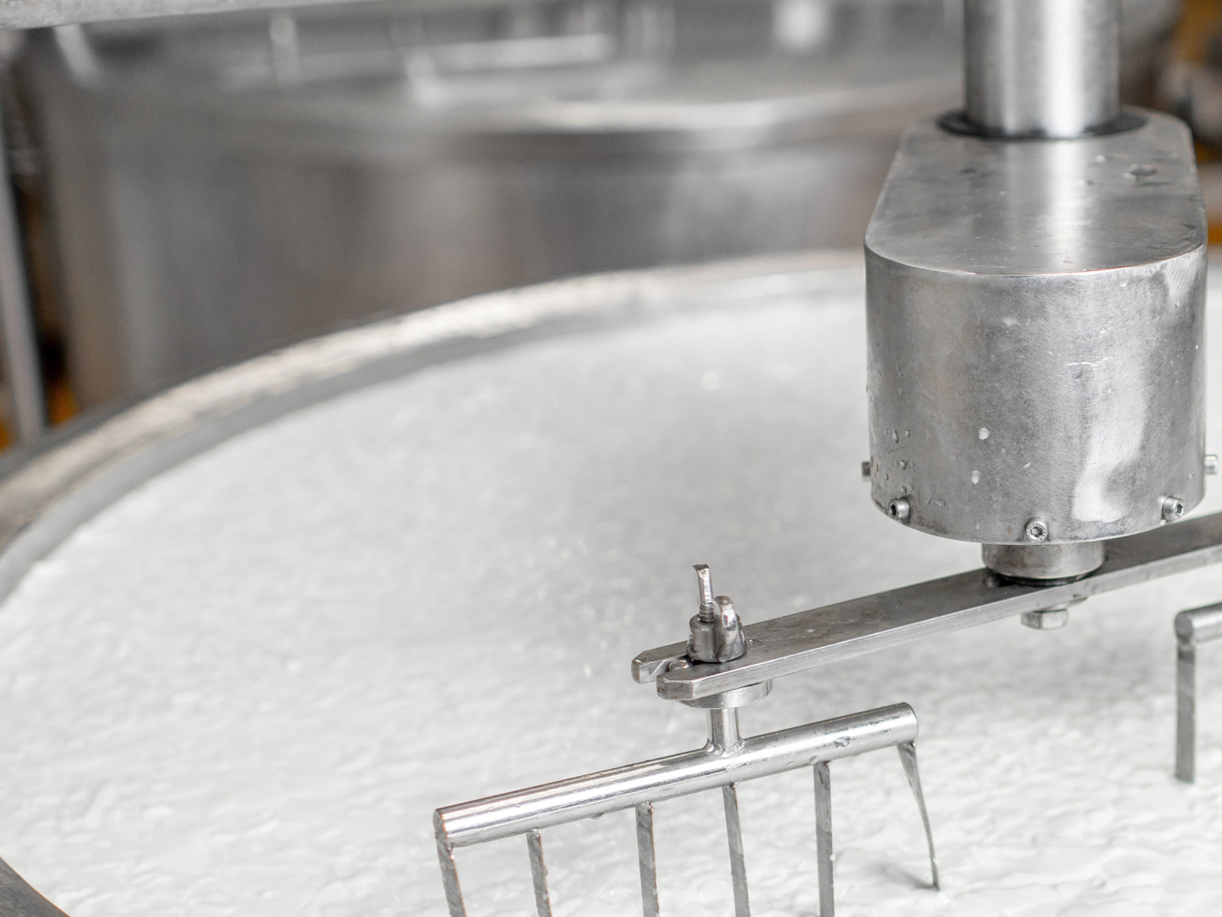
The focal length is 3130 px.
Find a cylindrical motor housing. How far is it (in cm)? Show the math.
Location: (1038, 334)
Endpoints: (1025, 571), (1052, 140)
Span in the image = sqrt((1052 - 1025)**2 + (571 - 140)**2) = 432 px
True span ~ 22.9 cm
Depth = focal length * true span / span in the image = 3130 * 22.9 / 432 = 165.9 cm
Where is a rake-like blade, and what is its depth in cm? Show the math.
Location: (641, 800)
Endpoints: (444, 890), (916, 744)
Span in the image = sqrt((916 - 444)**2 + (890 - 744)**2) = 494 px
True span ~ 26.4 cm
Depth = focal length * true span / span in the image = 3130 * 26.4 / 494 = 167.3 cm
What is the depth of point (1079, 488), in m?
1.664
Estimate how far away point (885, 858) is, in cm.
177.4
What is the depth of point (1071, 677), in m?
1.982
